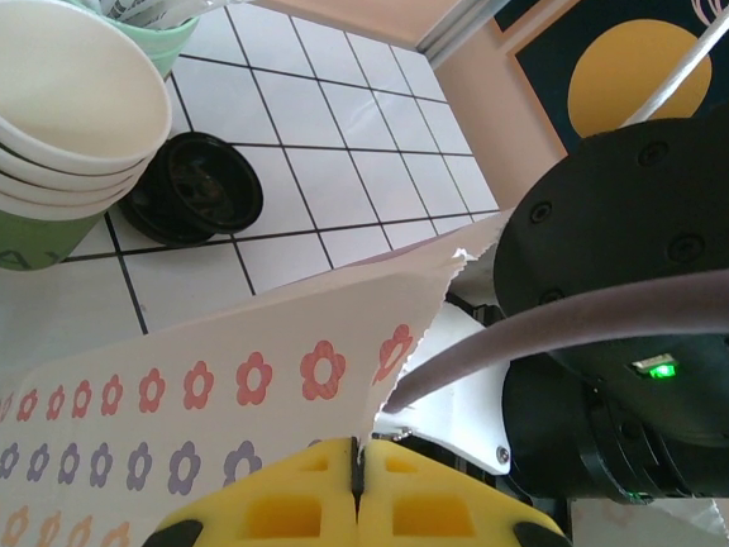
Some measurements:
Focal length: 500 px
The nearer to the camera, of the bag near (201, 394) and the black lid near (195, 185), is the bag.
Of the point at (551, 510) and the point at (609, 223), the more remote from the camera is the point at (551, 510).
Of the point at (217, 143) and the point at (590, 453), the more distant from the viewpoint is the point at (217, 143).
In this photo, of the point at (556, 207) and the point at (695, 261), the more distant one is the point at (556, 207).
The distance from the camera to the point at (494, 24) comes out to 0.829m.
